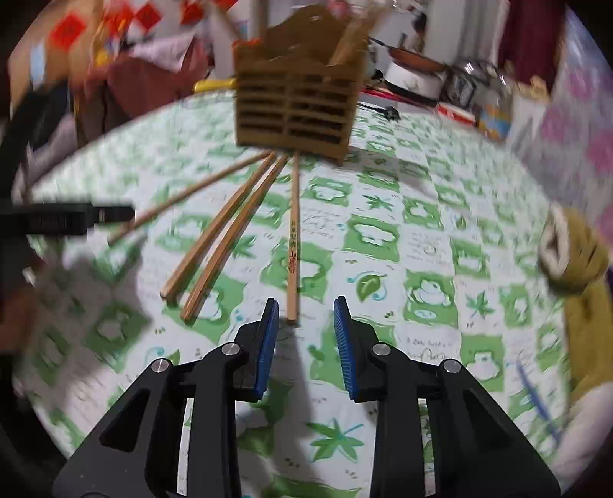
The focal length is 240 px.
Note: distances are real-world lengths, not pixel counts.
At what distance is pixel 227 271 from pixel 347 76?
0.211 meters

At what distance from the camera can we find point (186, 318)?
11.9 centimetres

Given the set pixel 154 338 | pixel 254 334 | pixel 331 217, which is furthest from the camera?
pixel 331 217

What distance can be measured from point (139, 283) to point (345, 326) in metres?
0.137

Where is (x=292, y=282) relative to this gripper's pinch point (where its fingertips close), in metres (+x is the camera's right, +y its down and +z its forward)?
(-0.010, -0.013, 0.016)

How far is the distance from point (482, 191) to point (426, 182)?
0.105 m

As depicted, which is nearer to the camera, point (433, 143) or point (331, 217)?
point (331, 217)

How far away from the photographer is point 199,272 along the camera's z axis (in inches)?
5.72

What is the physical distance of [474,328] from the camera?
0.415 ft

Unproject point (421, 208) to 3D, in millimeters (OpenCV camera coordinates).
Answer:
(113, -36, 212)

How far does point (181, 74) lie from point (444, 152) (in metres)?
1.891

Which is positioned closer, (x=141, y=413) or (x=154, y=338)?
(x=141, y=413)

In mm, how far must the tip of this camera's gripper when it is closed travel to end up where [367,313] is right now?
37

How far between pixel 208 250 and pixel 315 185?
11.9 centimetres

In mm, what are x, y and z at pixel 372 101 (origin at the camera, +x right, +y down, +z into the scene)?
(197, -431, 597)

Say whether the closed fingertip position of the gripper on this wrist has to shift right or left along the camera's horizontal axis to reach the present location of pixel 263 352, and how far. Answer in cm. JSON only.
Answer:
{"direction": "left", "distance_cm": 1.7}

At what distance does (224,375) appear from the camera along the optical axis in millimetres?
63

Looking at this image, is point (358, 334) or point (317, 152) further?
point (317, 152)

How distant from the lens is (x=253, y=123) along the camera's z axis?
0.255m

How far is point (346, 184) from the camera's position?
23.0 centimetres

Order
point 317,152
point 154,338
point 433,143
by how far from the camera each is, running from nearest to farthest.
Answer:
point 154,338 < point 317,152 < point 433,143

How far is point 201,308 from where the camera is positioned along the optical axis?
0.420ft

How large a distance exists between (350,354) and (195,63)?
213.7 centimetres

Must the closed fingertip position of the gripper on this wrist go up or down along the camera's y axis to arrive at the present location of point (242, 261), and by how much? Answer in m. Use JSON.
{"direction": "up", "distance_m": 0.025}

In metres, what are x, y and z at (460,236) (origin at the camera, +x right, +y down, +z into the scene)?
(0.145, -0.008, 0.189)

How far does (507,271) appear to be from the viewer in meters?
0.163

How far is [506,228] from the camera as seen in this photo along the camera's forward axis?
20.8 cm
